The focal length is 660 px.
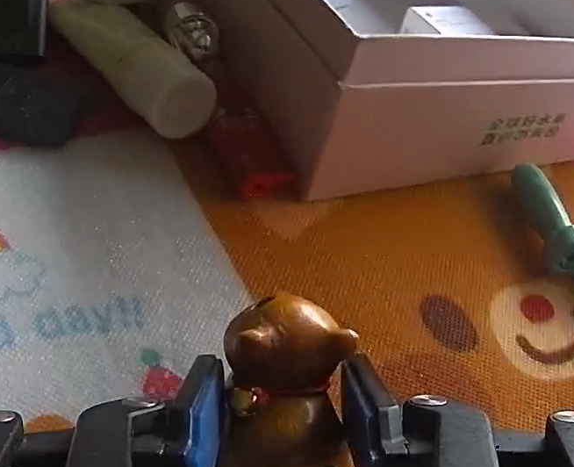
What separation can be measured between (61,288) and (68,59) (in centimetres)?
12.9

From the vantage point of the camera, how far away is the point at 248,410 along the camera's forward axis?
0.132 m

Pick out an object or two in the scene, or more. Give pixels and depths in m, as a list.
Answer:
- brown bear figurine [288,382]: 0.135 m
- white bottle [146,66]: 0.235 m
- open pink box [497,110]: 0.244 m

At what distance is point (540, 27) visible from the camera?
35.4 centimetres

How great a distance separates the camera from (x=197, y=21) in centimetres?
26.5

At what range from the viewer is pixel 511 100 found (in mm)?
243

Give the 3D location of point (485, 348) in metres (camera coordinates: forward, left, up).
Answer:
(0.207, -0.065, -0.038)

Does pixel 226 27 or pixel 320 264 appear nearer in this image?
pixel 320 264

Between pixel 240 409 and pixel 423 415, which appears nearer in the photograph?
pixel 423 415

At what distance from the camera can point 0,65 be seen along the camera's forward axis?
0.807 ft

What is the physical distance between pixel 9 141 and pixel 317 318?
0.493 ft

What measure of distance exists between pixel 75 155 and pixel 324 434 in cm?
14.9

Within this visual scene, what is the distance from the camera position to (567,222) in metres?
0.236

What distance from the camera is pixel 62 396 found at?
163 millimetres

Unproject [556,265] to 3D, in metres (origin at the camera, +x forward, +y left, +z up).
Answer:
(0.232, -0.101, -0.012)

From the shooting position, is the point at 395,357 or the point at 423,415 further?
the point at 395,357

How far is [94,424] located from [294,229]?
0.467 feet

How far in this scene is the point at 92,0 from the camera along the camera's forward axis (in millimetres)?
290
